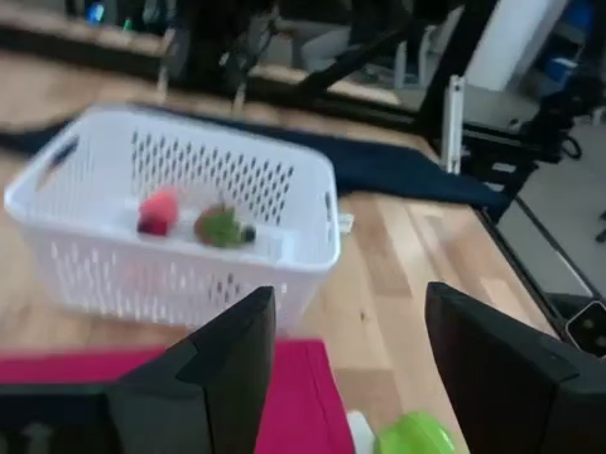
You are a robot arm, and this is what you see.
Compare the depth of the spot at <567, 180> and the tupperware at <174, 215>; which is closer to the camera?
The tupperware at <174, 215>
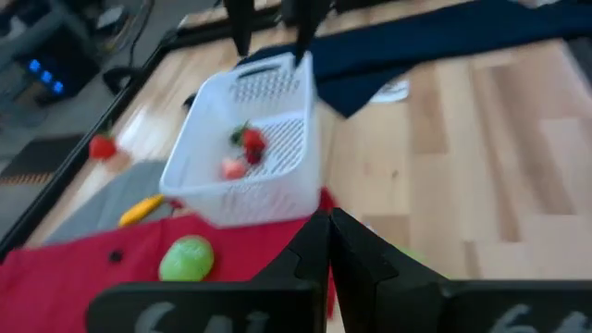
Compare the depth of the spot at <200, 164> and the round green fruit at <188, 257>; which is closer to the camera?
The round green fruit at <188, 257>
